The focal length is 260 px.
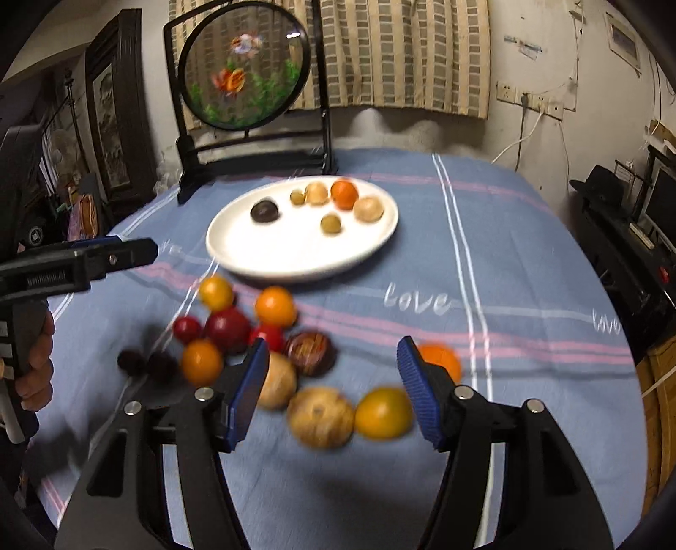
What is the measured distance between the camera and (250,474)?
0.136 m

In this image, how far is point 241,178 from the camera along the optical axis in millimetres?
551

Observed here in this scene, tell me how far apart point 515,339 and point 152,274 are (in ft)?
1.484

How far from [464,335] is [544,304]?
0.112 metres

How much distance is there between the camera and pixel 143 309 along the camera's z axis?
0.262 m

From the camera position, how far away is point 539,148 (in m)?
0.759

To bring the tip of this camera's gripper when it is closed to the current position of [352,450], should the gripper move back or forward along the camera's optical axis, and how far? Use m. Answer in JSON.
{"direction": "forward", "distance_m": 0.022}

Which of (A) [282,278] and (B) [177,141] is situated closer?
(A) [282,278]

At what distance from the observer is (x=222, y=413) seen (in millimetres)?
68

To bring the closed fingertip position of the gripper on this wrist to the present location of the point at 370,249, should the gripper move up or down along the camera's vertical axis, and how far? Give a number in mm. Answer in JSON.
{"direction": "up", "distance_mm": 64}

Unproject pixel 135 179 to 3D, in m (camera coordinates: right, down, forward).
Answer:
(-1.237, -0.602, 1.176)

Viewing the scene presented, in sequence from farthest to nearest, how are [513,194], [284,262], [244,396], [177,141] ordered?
[177,141] → [513,194] → [284,262] → [244,396]

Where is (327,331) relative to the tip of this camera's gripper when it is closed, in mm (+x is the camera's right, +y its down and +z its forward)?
(-8, 13, 103)

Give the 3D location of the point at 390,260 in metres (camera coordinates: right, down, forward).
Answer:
(0.064, -0.018, 0.294)

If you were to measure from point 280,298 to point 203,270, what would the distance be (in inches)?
5.95

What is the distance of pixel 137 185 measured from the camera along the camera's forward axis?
1197 mm

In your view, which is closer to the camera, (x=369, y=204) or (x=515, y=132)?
(x=369, y=204)

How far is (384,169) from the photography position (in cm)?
48.9

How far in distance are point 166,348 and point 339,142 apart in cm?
109.4

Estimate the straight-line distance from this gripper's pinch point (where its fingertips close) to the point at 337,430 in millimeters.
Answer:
62

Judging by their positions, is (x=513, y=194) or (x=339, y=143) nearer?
(x=513, y=194)

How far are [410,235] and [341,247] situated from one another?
9.2 cm

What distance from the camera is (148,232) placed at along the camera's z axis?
41.2 cm

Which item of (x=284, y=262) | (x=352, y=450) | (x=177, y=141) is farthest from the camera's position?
(x=177, y=141)

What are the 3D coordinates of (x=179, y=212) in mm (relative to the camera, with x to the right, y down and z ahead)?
(-322, -132, 459)

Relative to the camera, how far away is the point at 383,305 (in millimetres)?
248

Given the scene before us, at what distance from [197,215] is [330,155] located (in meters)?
0.279
